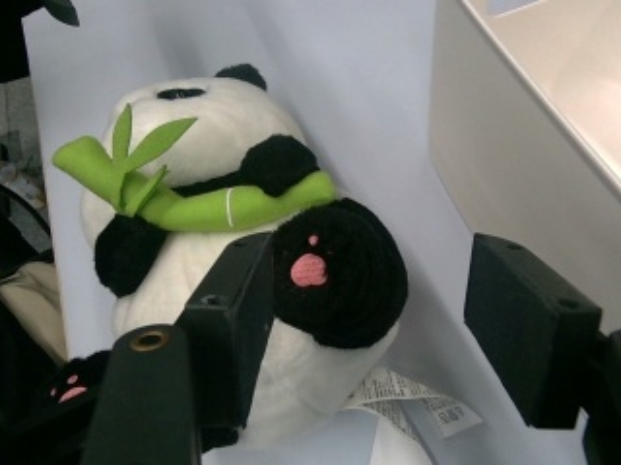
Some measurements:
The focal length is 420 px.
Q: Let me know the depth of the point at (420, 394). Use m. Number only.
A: 0.213
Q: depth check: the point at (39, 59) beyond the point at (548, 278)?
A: Yes.
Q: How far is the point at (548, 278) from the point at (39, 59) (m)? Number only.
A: 0.528
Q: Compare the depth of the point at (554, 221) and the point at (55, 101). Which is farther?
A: point at (55, 101)
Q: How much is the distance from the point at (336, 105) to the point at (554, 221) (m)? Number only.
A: 0.224
